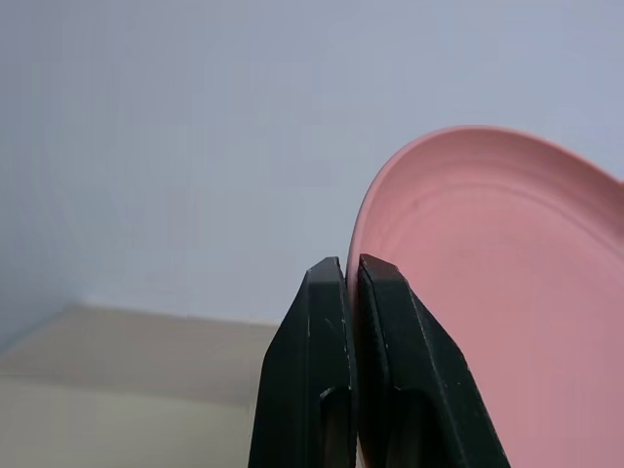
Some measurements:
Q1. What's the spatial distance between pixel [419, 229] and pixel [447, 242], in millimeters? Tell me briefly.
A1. In the real scene, pixel [419, 229] and pixel [447, 242] are separated by 12 millimeters, point to point.

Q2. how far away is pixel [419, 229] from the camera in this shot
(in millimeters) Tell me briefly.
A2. Seen from the camera, pixel [419, 229] lies at a depth of 141 millimeters.

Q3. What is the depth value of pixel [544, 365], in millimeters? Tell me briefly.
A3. From where the picture was taken, pixel [544, 365] is about 129 millimeters away.

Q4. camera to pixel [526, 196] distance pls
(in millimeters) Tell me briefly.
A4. The distance between the lens and pixel [526, 196] is 173 millimeters.

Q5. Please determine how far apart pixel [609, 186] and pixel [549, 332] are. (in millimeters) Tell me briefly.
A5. The actual distance between pixel [609, 186] and pixel [549, 332] is close to 91 millimeters.

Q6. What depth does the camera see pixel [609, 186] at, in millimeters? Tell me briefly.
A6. Looking through the camera, pixel [609, 186] is about 179 millimeters away.

